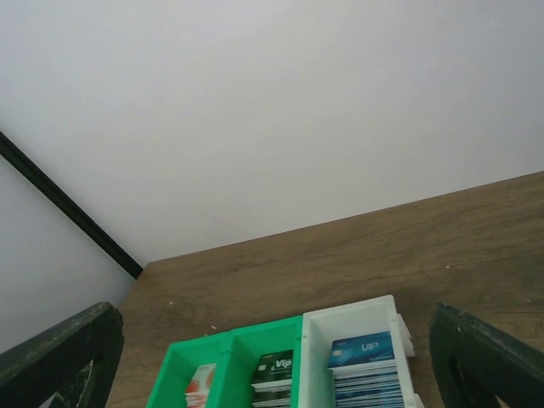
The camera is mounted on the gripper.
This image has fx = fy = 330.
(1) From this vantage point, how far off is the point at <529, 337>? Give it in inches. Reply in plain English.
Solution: Somewhere near 14.3 inches.
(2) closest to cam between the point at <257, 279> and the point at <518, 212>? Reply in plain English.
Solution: The point at <518, 212>, it seems.
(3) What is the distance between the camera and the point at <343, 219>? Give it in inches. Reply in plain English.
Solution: Around 27.1 inches.
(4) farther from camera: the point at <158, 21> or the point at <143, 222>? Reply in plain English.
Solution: That would be the point at <143, 222>.
